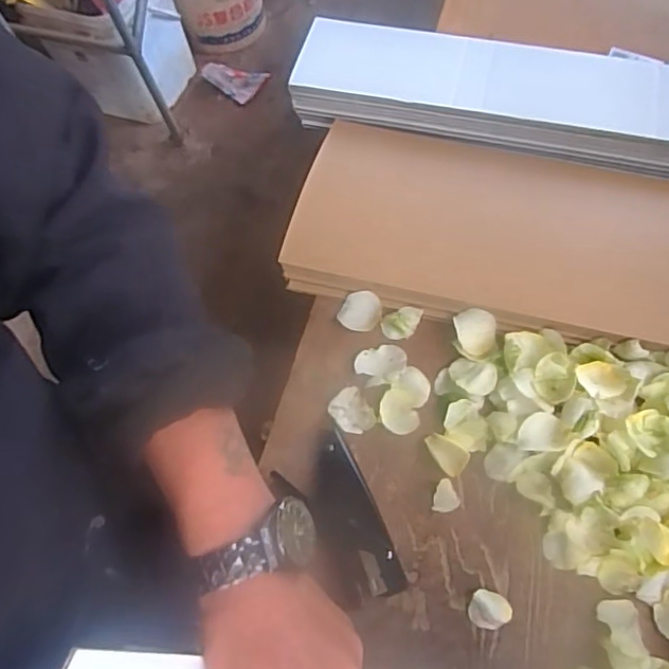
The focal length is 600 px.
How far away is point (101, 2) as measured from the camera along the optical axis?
1.421m

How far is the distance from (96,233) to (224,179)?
1.327 meters

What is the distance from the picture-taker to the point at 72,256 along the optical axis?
327 millimetres

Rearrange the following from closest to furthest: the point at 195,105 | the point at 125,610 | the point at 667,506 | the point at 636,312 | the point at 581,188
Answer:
the point at 125,610 < the point at 667,506 < the point at 636,312 < the point at 581,188 < the point at 195,105

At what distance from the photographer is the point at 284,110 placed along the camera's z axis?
1696 mm

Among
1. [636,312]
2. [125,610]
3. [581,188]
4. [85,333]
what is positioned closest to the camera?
[125,610]

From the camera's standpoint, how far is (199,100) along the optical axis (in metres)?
1.744

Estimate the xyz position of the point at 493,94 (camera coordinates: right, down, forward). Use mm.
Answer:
(182, -268, 660)

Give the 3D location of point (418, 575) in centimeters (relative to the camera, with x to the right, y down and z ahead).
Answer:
(7.8, 21.3, 52.4)

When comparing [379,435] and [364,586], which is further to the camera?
[379,435]

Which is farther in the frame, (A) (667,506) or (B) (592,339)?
(B) (592,339)

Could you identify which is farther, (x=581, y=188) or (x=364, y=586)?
(x=581, y=188)

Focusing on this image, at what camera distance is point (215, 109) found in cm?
173.2

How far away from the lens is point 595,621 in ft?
1.592

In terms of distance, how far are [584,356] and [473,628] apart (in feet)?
0.900

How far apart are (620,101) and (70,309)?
0.608m

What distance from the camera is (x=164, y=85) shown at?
1.675 m

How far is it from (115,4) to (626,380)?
1.377 m

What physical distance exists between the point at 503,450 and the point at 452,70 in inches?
16.93

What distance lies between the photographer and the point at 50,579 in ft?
0.864

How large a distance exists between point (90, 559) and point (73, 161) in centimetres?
20.1

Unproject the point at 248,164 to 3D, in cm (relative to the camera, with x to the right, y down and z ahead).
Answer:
(-21.3, -44.3, 161.9)

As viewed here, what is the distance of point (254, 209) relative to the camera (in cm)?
149.1
